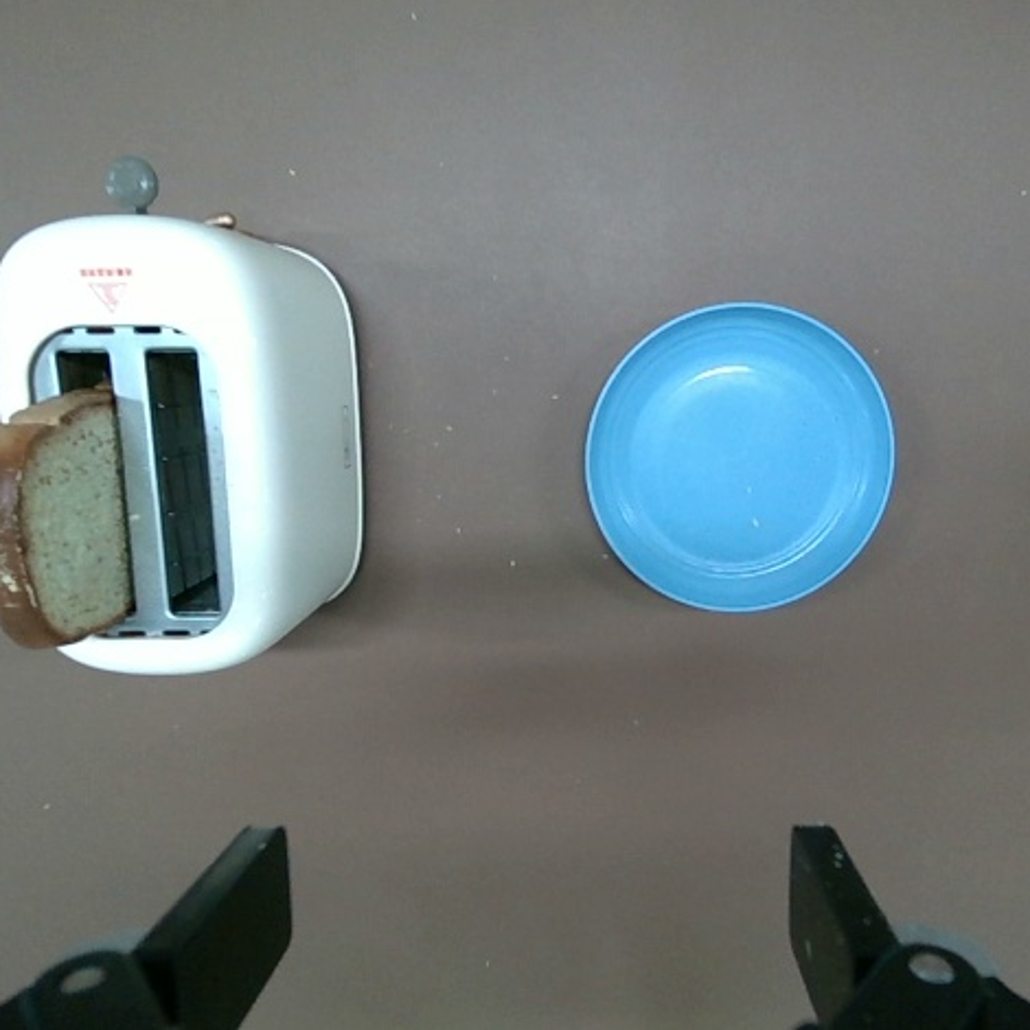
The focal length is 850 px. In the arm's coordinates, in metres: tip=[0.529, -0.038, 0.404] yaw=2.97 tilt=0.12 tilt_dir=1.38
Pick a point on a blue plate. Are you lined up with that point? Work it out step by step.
Blue plate: at (744, 445)
Where the gripper would land: (582, 486)
Offset right in the image ≈ 0.106 m
Offset up in the image ≈ 0.026 m
Image right, in the arm's axes = (cos(yaw), sin(yaw)) = (cos(2.97), sin(2.97)) = (-0.985, 0.171)
Image up, in the arm's axes = (-sin(yaw), cos(yaw)) = (-0.171, -0.985)
Move = offset right * image right + offset up * image up = 0.106 * (-0.985, 0.171) + 0.026 * (-0.171, -0.985) = (-0.109, -0.007) m
Target = tip + move = (0.529, -0.038) + (-0.109, -0.007) = (0.420, -0.045) m
Distance to move = sqrt((-0.109)^2 + (-0.007)^2) = 0.109 m
Lined up (within 0.02 m)? 0.109 >= 0.02, so no
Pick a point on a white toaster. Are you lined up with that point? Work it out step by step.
White toaster: at (218, 332)
Where the gripper would land: (582, 486)
Offset right in the image ≈ -0.164 m
Offset up in the image ≈ 0.103 m
Image right, in the arm's axes = (cos(yaw), sin(yaw)) = (cos(2.97), sin(2.97)) = (-0.985, 0.171)
Image up, in the arm's axes = (-sin(yaw), cos(yaw)) = (-0.171, -0.985)
Move = offset right * image right + offset up * image up = -0.164 * (-0.985, 0.171) + 0.103 * (-0.171, -0.985) = (0.144, -0.129) m
Target = tip + move = (0.529, -0.038) + (0.144, -0.129) = (0.673, -0.167) m
Distance to move = sqrt(0.144^2 + (-0.129)^2) = 0.193 m
Lined up (within 0.02 m)? 0.193 >= 0.02, so no
